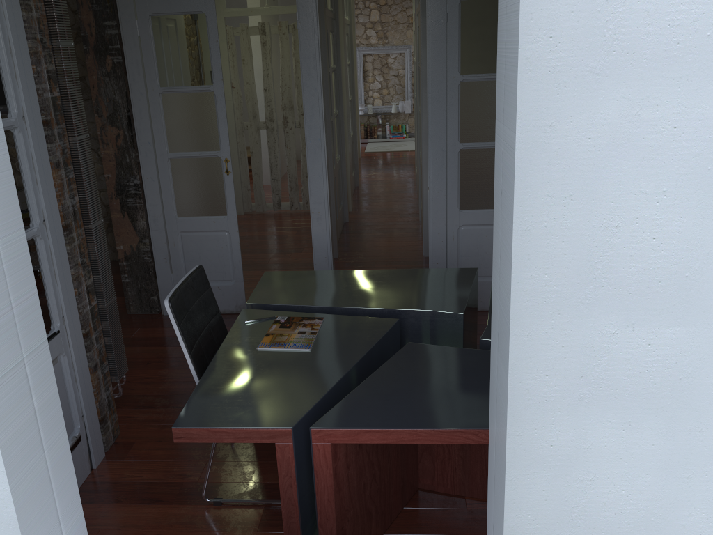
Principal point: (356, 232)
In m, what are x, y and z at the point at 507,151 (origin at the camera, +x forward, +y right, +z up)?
(1.01, 0.25, 0.13)

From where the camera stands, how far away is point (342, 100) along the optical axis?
6.35 m

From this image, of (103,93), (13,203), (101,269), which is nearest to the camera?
(13,203)

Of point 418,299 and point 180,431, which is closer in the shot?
point 180,431

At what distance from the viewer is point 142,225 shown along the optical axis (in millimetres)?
4339

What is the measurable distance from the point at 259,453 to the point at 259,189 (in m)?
4.56

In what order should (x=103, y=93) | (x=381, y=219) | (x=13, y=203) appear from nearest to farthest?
(x=13, y=203)
(x=103, y=93)
(x=381, y=219)

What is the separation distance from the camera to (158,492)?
2.68m

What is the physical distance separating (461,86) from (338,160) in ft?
8.05

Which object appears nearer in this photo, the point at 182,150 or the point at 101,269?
the point at 101,269

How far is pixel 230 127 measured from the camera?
6916mm

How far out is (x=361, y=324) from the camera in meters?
2.68

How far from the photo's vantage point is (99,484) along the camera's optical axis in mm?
2748

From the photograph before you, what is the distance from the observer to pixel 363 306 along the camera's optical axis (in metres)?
2.86

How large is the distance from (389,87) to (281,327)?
10055 millimetres

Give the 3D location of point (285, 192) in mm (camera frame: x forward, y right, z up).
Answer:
(8210, -941, 538)

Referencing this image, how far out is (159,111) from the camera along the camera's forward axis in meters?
4.08

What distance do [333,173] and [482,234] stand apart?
64.7 inches

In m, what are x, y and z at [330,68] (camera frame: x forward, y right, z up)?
(5.65, -0.24, 1.51)

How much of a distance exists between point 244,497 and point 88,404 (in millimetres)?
835

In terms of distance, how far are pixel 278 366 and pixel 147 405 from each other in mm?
1369

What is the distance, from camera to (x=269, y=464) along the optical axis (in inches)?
111

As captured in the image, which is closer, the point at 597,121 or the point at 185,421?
the point at 597,121
